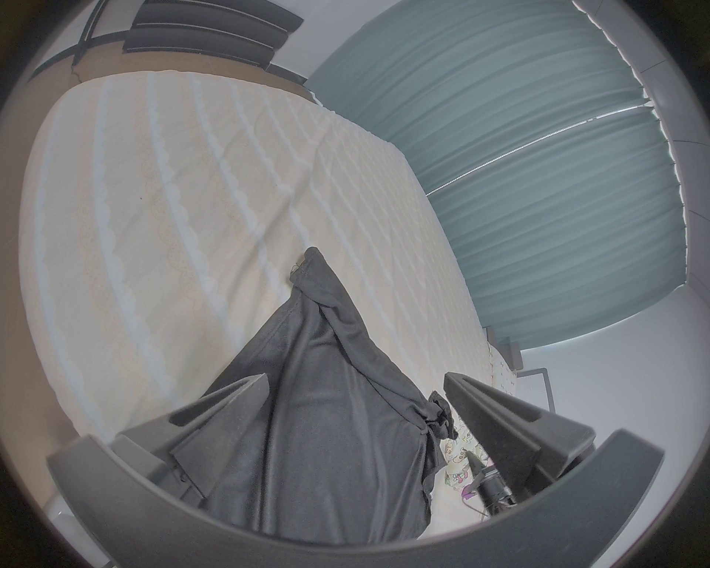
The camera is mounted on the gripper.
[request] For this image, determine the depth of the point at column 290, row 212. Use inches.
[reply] 10.1
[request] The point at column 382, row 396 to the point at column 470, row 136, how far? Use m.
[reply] 1.647
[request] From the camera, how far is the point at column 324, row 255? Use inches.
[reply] 11.2
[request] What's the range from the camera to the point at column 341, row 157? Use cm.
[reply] 43.2
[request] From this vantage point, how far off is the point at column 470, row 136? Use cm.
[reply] 102.8
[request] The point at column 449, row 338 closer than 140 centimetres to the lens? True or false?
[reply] True
